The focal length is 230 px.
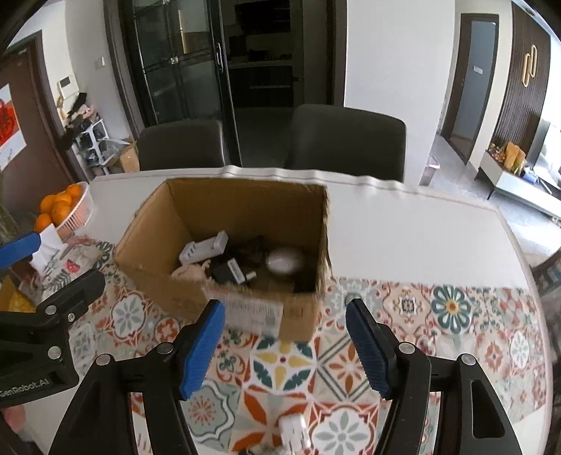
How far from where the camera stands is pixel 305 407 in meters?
0.220

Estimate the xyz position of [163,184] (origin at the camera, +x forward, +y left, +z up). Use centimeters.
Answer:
(29.9, 17.1, 6.5)

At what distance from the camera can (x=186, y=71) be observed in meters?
1.198

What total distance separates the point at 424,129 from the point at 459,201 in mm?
930

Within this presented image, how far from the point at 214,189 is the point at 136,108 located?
1.747 meters

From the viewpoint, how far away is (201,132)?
24.18 inches

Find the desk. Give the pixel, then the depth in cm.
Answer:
[411, 226], 42.1 cm

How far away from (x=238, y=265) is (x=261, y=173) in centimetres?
30.1

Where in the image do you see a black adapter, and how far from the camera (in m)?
[230,272], 0.325 m

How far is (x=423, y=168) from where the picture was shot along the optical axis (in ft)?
4.274

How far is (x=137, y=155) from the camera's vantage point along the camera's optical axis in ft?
5.225

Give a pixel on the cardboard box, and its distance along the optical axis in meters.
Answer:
(223, 248), 0.332 meters

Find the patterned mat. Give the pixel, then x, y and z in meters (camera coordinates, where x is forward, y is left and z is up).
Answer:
(448, 322), at (0.272, -0.274, -0.150)

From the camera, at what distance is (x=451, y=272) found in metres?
0.335

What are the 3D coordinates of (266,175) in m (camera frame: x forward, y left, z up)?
(0.559, 0.034, 0.131)

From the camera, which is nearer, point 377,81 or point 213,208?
point 213,208

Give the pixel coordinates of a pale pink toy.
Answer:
(191, 274)

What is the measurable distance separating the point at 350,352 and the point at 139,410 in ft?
1.068

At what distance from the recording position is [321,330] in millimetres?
294

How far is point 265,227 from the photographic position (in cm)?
33.5

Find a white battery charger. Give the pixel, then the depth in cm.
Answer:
(204, 247), 34.9 cm

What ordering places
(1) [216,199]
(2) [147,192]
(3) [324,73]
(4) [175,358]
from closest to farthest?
(4) [175,358] → (1) [216,199] → (2) [147,192] → (3) [324,73]

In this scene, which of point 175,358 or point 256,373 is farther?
point 256,373
